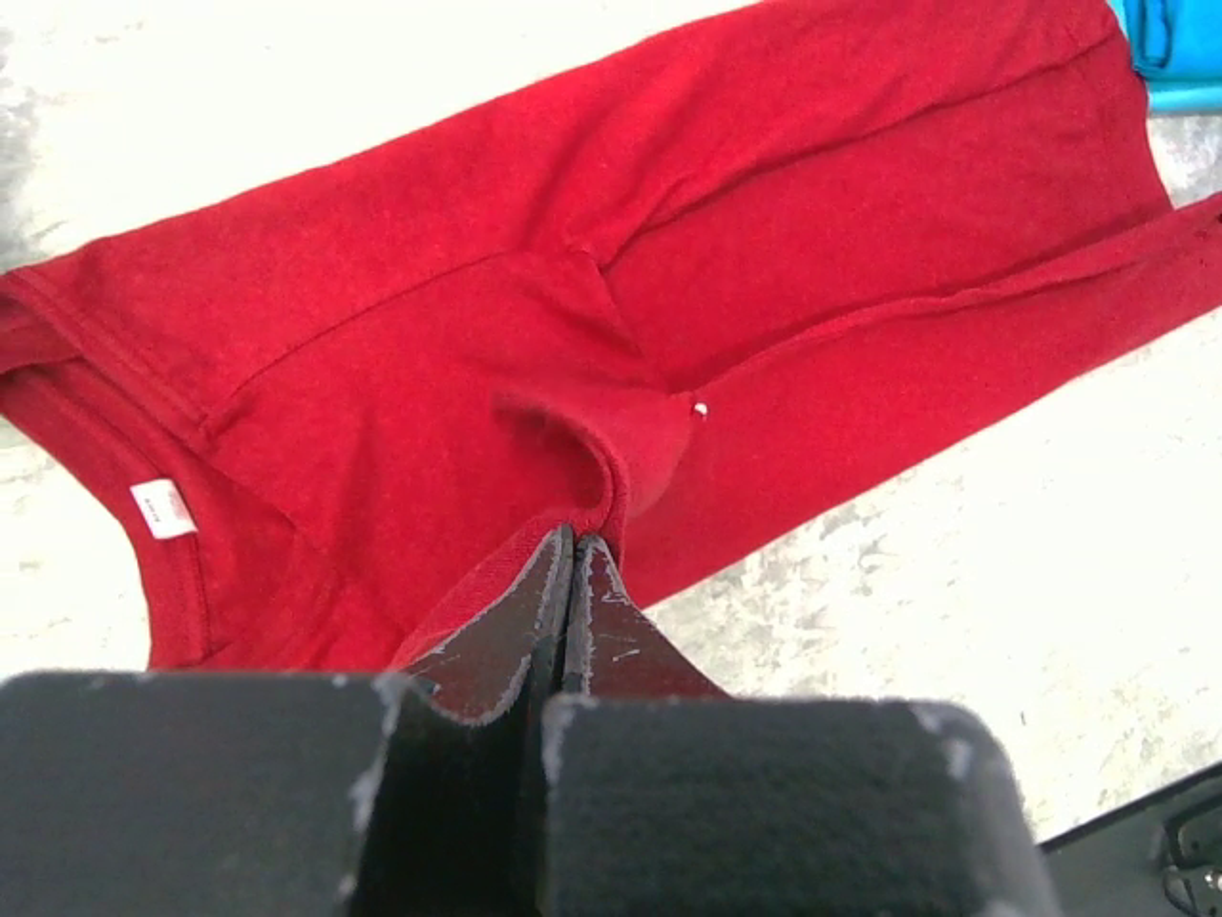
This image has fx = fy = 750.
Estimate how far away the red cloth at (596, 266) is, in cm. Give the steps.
Actual span ~ 27.2 cm
Edge pixels: (532, 88), (708, 572)
Apparent span = sqrt((708 - 532)**2 + (572 - 88)**2) = 515 px
Depth = focal length * actual span / apparent span = 750 * 27.2 / 515 = 39.6 cm
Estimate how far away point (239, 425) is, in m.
0.347
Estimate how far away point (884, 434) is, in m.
0.429
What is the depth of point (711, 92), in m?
0.412
